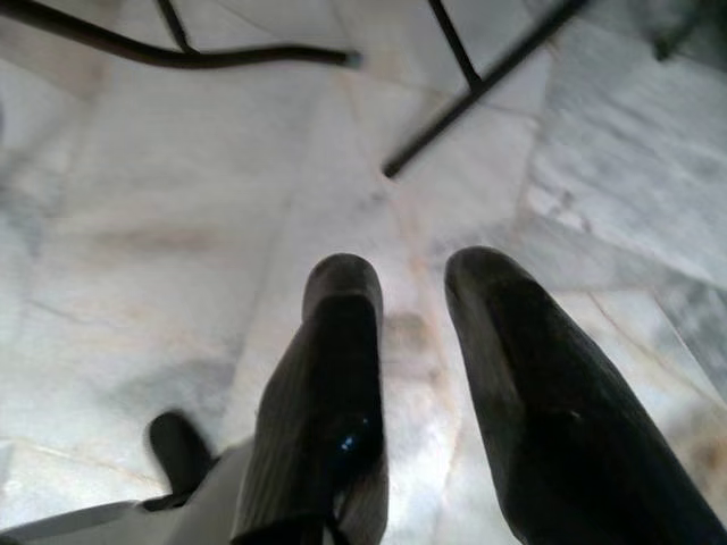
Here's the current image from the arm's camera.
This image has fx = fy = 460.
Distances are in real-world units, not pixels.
A straight line from the spot at pixel (25, 405) to the spot at pixel (539, 97) would be 0.875 meters long.
The real-world distance between the spot at pixel (51, 215) and the spot at pixel (209, 225) is approximately 0.239 meters.
The spot at pixel (102, 240) appears at a camera distance of 0.663 meters.
A straight line from the spot at pixel (66, 225) to the spot at pixel (615, 342) would be 0.822 meters long.
